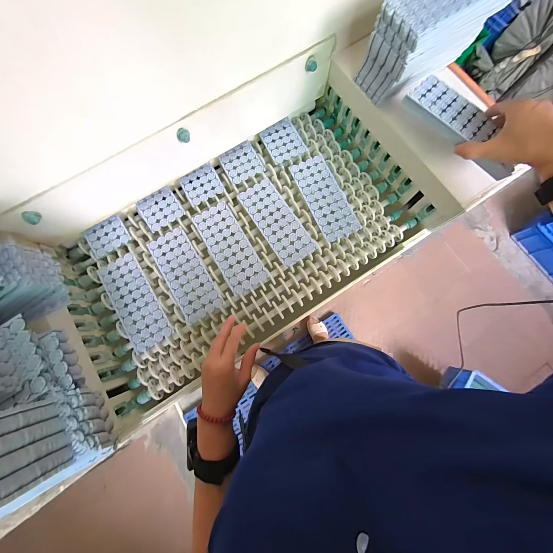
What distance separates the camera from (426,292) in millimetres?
1459

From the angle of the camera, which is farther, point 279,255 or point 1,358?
point 279,255

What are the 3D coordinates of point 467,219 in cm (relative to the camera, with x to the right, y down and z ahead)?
(123.3, -36.6, 154.6)

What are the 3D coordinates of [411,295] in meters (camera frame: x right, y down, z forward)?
(0.824, 0.115, 1.462)

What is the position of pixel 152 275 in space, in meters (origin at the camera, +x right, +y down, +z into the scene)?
(-0.273, -0.002, 0.525)

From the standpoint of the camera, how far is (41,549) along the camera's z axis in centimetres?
127.4

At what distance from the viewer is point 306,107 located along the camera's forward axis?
59.3cm

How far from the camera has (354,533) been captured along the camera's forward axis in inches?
6.31

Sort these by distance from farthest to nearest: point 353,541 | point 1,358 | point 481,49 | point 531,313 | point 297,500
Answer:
point 481,49 > point 531,313 > point 1,358 > point 297,500 > point 353,541

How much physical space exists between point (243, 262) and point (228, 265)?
0.103 ft

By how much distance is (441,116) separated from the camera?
1.242 ft

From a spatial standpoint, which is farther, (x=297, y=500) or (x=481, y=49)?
(x=481, y=49)

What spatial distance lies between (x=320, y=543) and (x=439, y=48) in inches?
25.61

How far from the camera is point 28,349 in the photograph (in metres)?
0.310

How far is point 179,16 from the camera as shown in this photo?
416 mm

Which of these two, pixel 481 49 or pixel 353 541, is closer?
pixel 353 541

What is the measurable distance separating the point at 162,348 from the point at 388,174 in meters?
0.623

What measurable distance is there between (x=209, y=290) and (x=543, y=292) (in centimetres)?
183.3

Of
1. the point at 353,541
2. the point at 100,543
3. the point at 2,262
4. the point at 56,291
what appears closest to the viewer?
the point at 353,541

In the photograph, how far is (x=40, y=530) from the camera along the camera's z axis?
4.164 ft

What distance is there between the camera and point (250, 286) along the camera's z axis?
0.497m

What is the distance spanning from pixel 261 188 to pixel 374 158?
0.273 metres

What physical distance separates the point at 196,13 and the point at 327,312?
4.145 ft
